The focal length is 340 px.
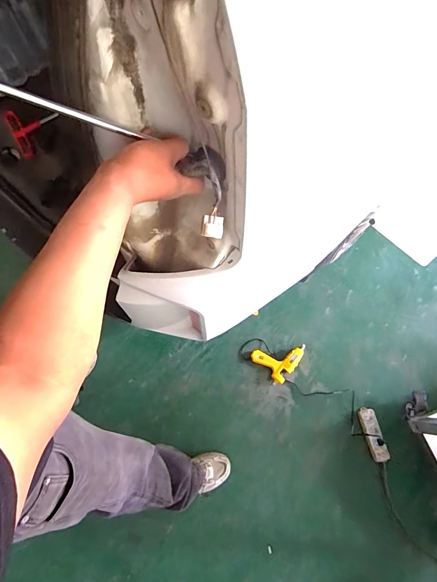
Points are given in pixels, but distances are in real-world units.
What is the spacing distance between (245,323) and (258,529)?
2.354 ft

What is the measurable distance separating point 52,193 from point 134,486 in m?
0.810

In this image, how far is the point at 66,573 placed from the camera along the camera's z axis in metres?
1.067

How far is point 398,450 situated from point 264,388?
521 mm

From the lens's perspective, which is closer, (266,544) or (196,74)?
(196,74)

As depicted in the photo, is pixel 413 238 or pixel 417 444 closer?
pixel 413 238

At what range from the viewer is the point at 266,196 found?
2.720 feet

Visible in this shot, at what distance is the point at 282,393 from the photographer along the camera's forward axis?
1.306 m

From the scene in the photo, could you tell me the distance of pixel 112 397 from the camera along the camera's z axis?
127.3 cm

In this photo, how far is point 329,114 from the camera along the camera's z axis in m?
0.718

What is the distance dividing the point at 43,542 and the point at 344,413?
1.140m

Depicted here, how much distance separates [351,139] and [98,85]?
635mm

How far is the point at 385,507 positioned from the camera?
118.9 centimetres

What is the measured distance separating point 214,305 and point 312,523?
2.741 ft

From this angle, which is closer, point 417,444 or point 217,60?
point 217,60

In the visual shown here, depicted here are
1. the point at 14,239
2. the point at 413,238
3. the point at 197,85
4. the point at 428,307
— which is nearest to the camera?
the point at 197,85

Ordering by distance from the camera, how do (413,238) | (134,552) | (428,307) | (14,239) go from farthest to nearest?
(428,307) > (134,552) > (14,239) > (413,238)

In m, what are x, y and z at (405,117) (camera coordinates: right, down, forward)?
(0.440, -0.407, 0.793)

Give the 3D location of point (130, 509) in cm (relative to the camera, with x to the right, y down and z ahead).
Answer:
(-21.4, 53.3, 82.5)

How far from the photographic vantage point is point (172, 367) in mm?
1349

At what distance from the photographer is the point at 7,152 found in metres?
1.055

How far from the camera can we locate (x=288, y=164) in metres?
0.773

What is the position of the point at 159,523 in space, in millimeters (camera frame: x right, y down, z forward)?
(-208, 823, 1193)
